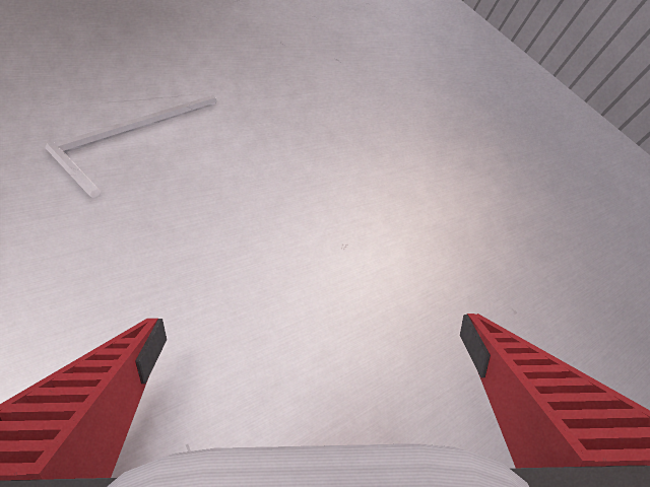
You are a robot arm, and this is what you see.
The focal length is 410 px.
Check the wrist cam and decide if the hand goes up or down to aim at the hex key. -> up
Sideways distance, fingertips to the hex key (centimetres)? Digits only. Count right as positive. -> -8.7
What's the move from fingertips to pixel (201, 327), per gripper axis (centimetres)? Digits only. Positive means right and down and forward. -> (-3.9, 1.4, 1.9)
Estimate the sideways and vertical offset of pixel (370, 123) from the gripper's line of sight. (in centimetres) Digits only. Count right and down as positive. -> (3.5, -2.9)
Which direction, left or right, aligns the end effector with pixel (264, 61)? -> left
